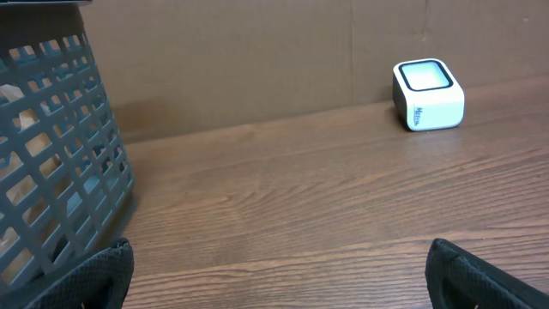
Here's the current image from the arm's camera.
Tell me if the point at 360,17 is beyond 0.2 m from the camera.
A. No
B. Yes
B
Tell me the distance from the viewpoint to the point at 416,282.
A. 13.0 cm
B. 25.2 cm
B
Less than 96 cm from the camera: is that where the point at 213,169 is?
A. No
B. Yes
B
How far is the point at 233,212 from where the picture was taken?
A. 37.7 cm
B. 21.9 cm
A
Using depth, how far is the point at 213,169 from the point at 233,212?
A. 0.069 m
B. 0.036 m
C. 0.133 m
C
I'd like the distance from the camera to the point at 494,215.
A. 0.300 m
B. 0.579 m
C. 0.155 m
A
